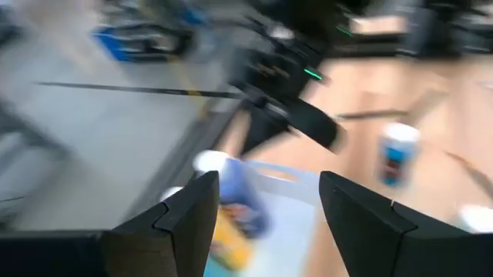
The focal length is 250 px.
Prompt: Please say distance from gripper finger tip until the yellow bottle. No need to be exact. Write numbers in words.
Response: twenty-two centimetres

